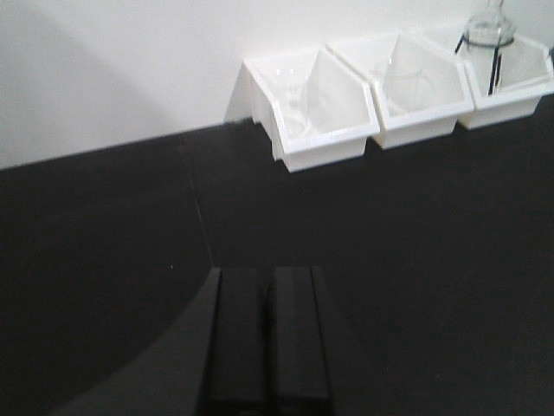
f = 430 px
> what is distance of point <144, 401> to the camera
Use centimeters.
6.5
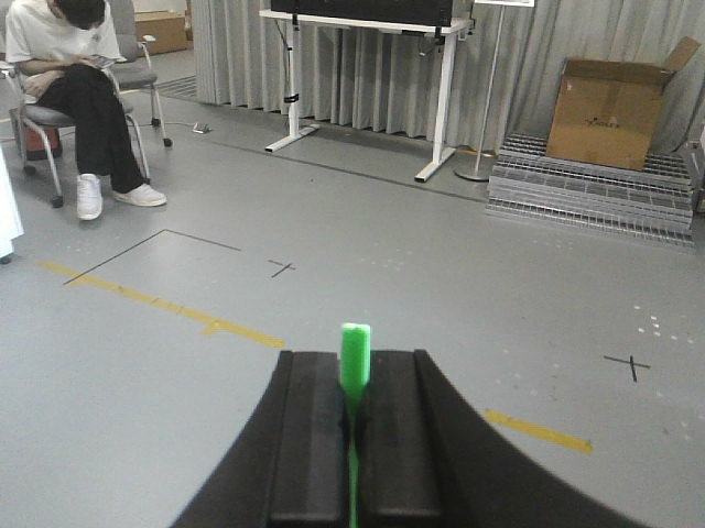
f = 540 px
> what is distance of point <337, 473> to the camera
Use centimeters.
8.1
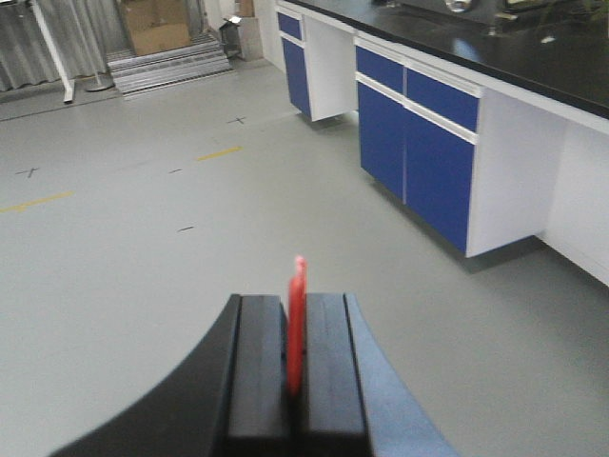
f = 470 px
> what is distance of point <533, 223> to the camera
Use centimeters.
160.6
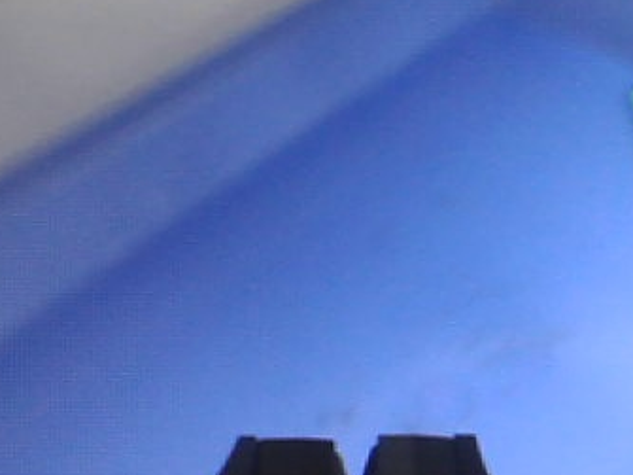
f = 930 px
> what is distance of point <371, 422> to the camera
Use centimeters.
24.3
